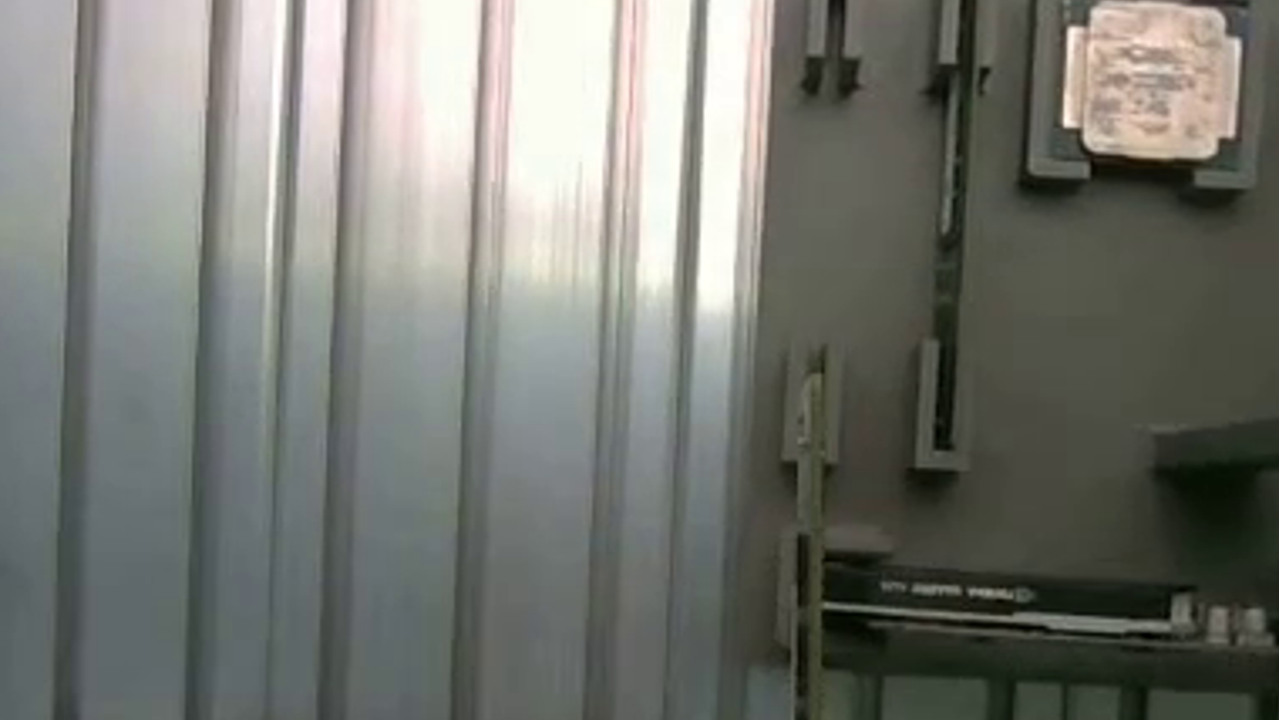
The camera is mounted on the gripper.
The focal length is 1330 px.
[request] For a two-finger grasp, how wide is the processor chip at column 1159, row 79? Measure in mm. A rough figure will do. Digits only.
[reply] 43
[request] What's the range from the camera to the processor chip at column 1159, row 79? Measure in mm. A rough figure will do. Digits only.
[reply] 367
